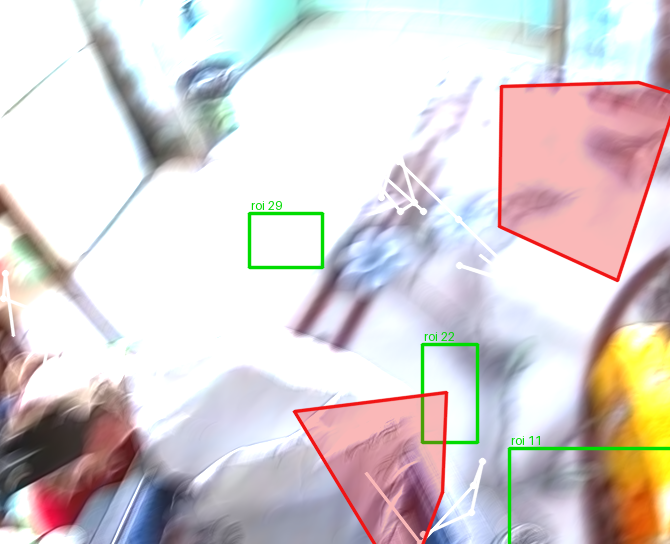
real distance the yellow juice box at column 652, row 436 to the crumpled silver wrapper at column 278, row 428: 247 mm
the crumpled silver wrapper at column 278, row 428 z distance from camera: 101 mm
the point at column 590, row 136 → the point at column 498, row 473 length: 393 mm
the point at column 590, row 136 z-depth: 501 mm
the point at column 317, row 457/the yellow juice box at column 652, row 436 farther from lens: the yellow juice box at column 652, row 436
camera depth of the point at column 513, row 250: 415 mm
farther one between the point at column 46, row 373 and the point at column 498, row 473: the point at column 498, row 473
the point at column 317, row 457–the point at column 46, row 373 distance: 119 mm
